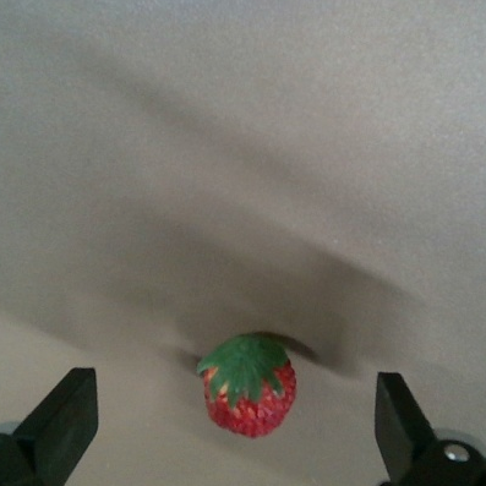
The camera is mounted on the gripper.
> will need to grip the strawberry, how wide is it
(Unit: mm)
Around 30 mm.
